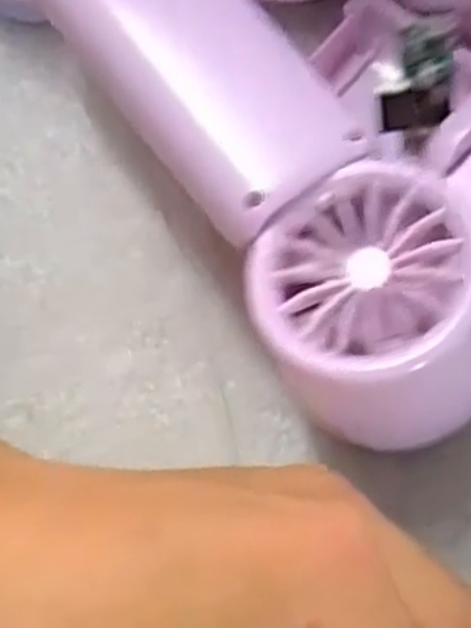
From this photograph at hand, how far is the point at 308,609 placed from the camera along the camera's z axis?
17.3 centimetres

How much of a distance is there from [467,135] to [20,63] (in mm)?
140

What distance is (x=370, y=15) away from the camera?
280 mm

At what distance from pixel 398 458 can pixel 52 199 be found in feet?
0.407

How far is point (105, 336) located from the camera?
0.877 ft

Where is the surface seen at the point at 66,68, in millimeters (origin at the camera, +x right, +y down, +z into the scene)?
(-49, -71, 295)

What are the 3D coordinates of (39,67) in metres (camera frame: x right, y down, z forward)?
(-0.057, -0.071, 0.297)

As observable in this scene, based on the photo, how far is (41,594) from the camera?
0.179m

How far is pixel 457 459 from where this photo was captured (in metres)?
0.245

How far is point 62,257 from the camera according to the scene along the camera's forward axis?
0.277 m

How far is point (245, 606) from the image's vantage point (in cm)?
17.2

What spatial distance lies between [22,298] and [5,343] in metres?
0.014

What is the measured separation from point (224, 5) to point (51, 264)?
85mm

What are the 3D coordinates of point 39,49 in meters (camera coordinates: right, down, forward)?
(-0.057, -0.077, 0.299)

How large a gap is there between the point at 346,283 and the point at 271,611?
0.075 m

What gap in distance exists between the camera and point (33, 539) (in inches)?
7.33

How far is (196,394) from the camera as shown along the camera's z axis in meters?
0.258

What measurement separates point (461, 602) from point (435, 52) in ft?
0.450
